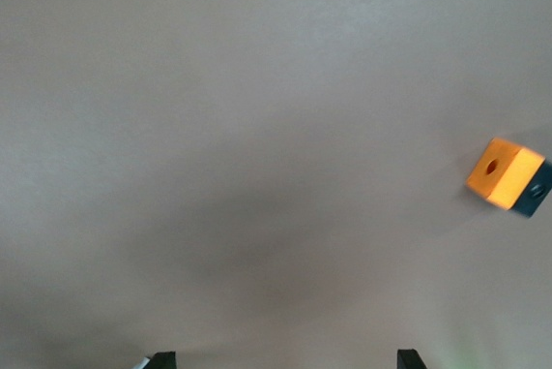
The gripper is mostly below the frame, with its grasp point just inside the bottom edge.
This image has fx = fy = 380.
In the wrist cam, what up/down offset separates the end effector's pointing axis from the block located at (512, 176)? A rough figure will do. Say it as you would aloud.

seventy-seven millimetres up

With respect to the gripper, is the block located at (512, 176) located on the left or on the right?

right

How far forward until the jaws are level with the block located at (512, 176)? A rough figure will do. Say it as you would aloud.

two hundred ninety-four millimetres

